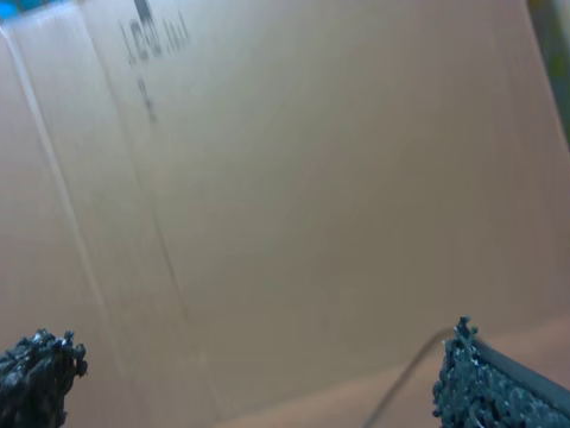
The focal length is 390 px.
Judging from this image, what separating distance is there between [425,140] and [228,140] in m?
0.313

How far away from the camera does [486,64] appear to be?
619mm

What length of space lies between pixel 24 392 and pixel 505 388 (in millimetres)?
93

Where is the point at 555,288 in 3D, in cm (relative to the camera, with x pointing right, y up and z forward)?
(42.3, -11.7, 62.9)

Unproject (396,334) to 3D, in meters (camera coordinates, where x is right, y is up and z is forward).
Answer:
(0.178, -0.195, 0.635)

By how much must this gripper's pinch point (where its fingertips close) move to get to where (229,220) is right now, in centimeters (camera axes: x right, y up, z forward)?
(-8.5, 2.4, 53.4)

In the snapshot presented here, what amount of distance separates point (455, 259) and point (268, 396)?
14.78 inches

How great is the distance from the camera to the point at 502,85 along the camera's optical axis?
24.41 inches

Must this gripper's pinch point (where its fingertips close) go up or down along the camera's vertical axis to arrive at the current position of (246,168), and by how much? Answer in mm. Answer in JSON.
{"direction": "up", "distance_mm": 108}

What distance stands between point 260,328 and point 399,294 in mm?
232

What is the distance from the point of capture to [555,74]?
0.633 meters

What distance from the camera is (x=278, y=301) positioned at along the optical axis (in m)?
0.635

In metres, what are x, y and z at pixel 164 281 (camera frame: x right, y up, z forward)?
(-0.203, -0.112, 0.635)

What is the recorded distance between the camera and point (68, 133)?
0.621 metres

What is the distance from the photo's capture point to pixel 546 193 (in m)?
0.625

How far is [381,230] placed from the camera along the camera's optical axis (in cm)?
62.8

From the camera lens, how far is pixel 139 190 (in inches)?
24.64

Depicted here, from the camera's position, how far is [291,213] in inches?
24.69

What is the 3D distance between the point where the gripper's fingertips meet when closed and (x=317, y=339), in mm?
571

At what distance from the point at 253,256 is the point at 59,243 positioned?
0.332 m

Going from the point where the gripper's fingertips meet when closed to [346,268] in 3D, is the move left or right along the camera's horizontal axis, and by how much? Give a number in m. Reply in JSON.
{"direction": "right", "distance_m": 0.104}

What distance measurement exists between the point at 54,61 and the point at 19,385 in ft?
2.297
